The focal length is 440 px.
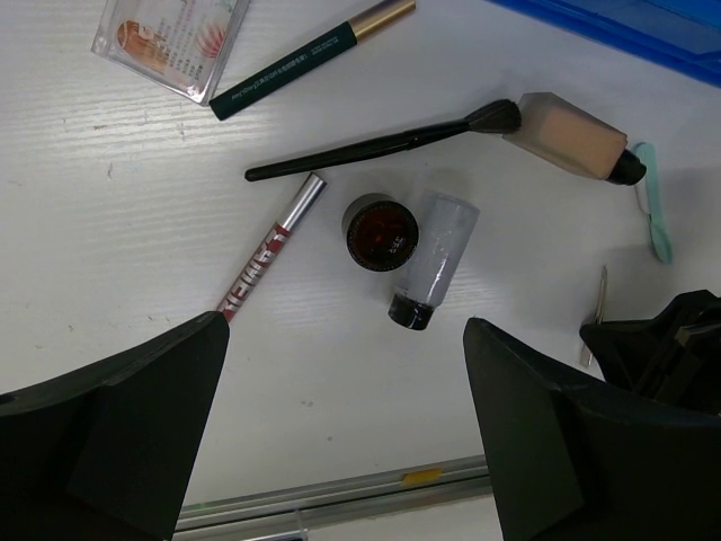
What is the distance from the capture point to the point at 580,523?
0.074m

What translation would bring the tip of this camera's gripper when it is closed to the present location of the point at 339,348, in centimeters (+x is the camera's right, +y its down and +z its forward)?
(-1.0, 3.9, 18.3)

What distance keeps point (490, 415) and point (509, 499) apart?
0.071 ft

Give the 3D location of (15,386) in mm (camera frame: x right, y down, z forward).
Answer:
(-240, 77, 304)

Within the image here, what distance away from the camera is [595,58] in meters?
0.287

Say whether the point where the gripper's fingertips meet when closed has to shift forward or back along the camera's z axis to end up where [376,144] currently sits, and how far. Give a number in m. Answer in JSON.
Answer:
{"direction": "forward", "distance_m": 0.126}

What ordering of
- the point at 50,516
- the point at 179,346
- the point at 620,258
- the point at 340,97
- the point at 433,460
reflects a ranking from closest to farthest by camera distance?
the point at 50,516 → the point at 179,346 → the point at 340,97 → the point at 620,258 → the point at 433,460

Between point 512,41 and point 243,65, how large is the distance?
0.544 ft

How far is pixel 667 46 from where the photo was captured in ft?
0.875

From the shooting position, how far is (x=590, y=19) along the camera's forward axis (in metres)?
0.257

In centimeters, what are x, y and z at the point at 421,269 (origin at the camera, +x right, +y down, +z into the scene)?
(4.0, -0.3, 28.8)

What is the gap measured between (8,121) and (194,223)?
113 millimetres

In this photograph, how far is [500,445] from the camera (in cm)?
11.2

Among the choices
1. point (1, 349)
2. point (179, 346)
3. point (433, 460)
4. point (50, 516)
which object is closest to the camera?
point (50, 516)

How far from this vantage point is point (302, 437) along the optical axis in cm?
35.6

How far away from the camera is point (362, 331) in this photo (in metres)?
0.330

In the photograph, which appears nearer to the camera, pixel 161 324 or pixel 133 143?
pixel 133 143

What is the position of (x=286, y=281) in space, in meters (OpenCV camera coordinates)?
(-0.051, 0.005, 0.307)

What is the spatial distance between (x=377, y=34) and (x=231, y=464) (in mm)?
331

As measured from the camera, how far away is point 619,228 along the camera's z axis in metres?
0.333

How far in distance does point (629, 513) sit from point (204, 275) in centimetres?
27.7

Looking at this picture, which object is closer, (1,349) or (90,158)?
(90,158)

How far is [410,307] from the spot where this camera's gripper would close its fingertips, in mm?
152

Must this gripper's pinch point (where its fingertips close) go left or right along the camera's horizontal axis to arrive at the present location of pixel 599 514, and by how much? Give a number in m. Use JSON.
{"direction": "right", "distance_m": 0.043}

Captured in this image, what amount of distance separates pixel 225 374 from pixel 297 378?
53mm

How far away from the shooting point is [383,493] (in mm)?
394
